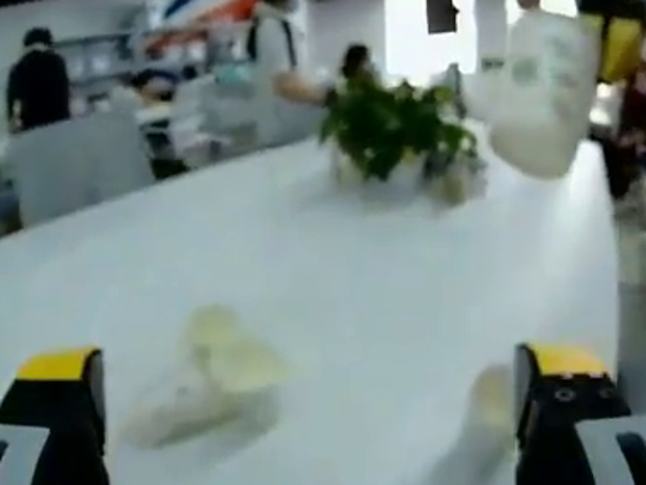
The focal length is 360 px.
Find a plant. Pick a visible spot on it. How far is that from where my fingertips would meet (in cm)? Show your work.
Where the fingertips would meet: pixel (291, 338), depth ≈ 12.4 cm
Plant: pixel (383, 126), depth ≈ 75.7 cm
Forward = object depth - fingertip depth = 75.7 - 12.4 = 63.3 cm
Right of the fingertips ≈ 18.4 cm
Down from the fingertips ≈ -20.3 cm
Straight-line distance = sqrt(forward^2 + right^2 + down^2) = sqrt(63.3^2 + 18.4^2 + (-20.3)^2) = 69.0 cm
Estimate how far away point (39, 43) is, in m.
1.76
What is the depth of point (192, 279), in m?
0.59
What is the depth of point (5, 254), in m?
0.66
